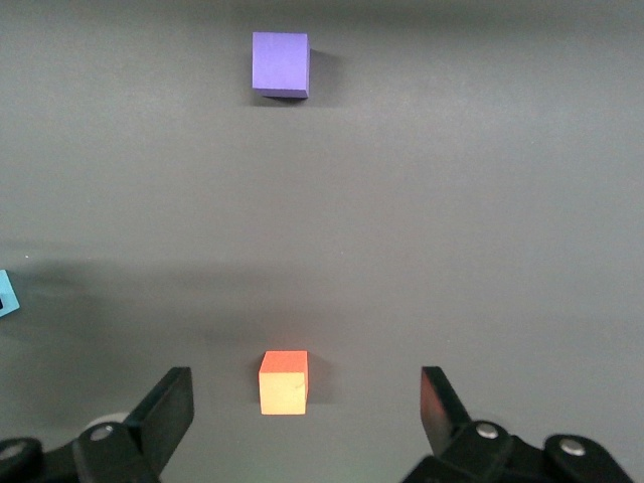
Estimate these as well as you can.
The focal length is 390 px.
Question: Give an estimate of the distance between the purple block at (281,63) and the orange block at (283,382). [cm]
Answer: roughly 39.5 centimeters

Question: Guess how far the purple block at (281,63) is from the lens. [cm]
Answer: roughly 43.5 centimeters

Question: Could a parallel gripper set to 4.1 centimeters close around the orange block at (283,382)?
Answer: no

